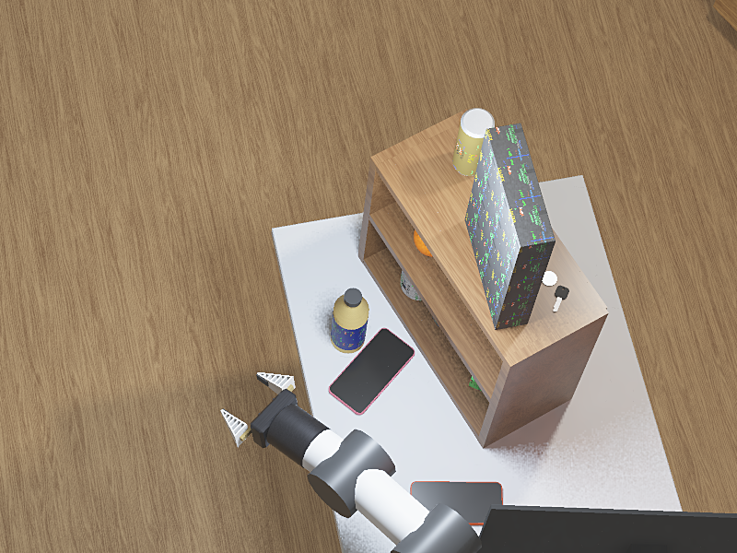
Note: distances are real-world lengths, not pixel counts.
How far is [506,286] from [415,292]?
0.52 metres

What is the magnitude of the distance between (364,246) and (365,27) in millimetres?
1244

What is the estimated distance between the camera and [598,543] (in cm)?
294.7

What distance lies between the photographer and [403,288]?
337.1 centimetres

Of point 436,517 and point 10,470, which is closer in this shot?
point 436,517

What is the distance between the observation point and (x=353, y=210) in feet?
14.07

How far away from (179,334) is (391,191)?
1177mm

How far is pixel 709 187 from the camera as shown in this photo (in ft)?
14.32

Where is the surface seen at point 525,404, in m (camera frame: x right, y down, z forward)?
(0.259, 0.210, 3.194)

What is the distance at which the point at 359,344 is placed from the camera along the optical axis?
332.7 cm

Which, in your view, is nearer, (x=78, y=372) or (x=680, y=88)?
(x=78, y=372)

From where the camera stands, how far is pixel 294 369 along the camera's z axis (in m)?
4.12

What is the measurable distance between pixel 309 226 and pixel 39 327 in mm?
927

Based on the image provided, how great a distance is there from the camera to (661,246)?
169.15 inches

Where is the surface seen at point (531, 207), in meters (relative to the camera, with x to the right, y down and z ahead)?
(0.230, -0.097, 2.737)

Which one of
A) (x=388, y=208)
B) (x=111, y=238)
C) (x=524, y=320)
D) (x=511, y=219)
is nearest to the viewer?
(x=511, y=219)

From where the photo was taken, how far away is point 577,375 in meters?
3.22
